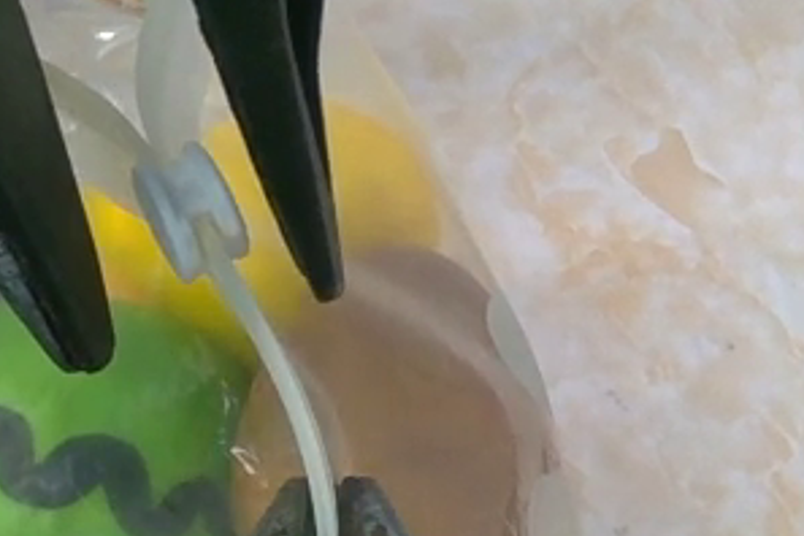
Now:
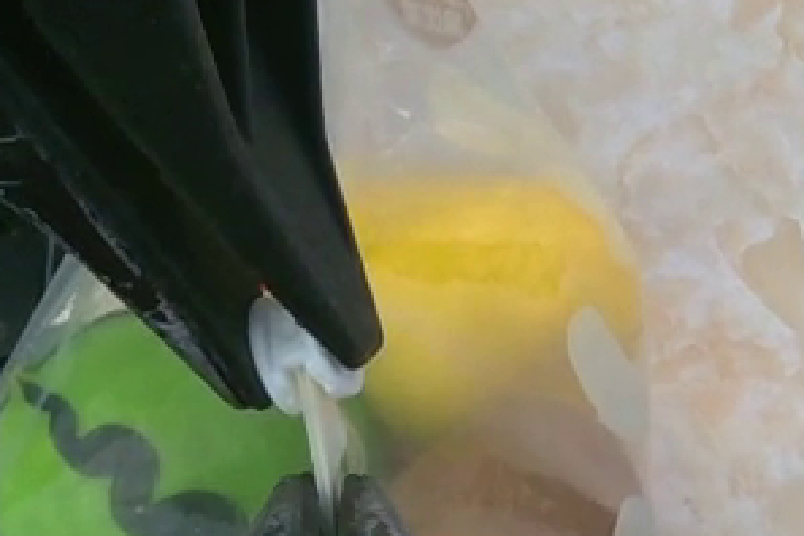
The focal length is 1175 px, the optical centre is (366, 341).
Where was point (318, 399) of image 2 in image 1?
moved
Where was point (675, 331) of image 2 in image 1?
[579, 240]
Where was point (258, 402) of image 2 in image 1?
moved
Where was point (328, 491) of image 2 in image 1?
on the gripper
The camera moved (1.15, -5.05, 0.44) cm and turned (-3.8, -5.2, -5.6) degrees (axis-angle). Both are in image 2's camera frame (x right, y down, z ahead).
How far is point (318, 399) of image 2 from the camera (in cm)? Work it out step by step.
Same point in image 1: it moved, so can't triangulate
Estimated depth: about 14.4 cm
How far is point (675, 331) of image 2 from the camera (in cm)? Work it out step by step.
Same point in image 1: (579, 240)
Lens distortion: small
Without the rotation = (579, 240) rotated by (3.8, 5.2, 5.6) degrees = (706, 185)
Parallax in y = 185 - 331 = -146 px
Pixels from centre = 185 - 341 = -156 px
Depth = (focal length * move down - pixels from centre * move ahead) / parallax = (1175 * (-5.05) - (-156) * 0.44) / (-146) = (-5933.75 - (-68.64)) / (-146) = -5865.11 / (-146) = 40.2 cm
